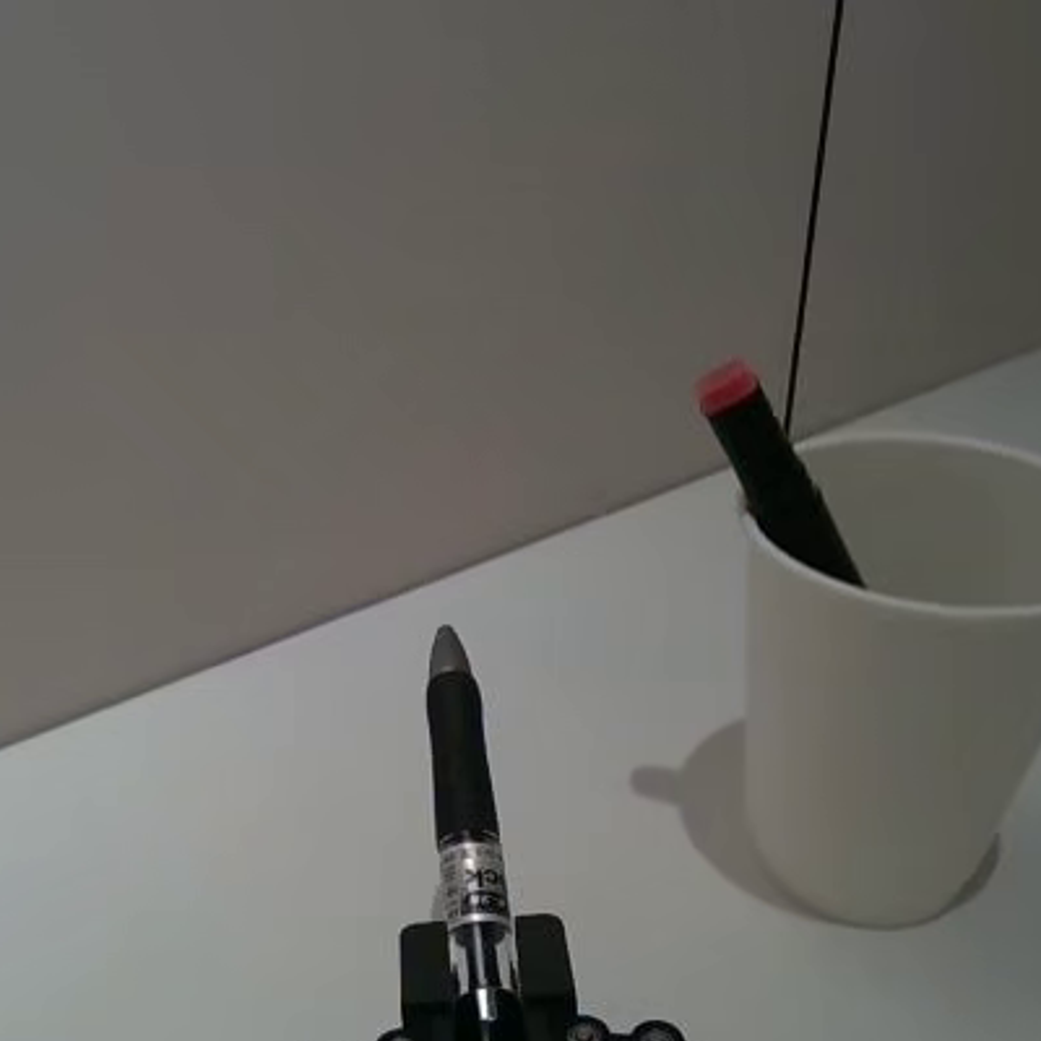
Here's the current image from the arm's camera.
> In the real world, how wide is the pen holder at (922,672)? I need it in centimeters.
7.9
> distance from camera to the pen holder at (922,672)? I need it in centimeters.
21.9
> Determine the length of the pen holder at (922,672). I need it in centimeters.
12.5
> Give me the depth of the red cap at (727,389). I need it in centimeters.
22.3
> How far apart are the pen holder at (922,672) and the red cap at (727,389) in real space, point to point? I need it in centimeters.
7.4
